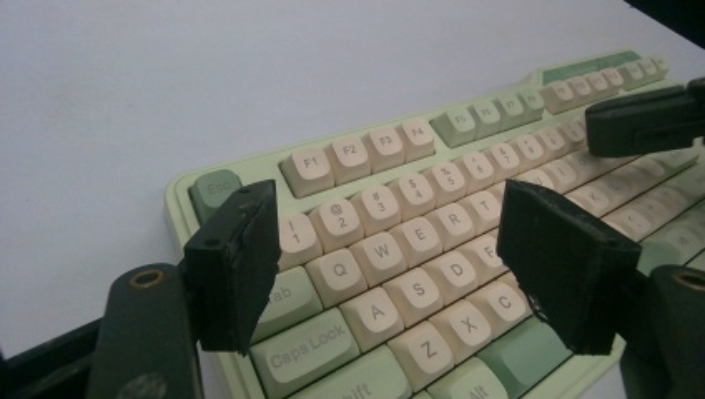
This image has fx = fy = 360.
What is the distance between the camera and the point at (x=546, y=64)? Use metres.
That's 0.319 m.
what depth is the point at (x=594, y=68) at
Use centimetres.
25.8 cm or so.
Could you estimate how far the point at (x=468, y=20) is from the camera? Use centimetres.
That's 34.1 cm.
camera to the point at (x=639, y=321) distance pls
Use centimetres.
Maybe 6.3 cm.
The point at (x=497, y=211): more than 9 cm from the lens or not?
yes
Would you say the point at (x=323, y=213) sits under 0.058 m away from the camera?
no
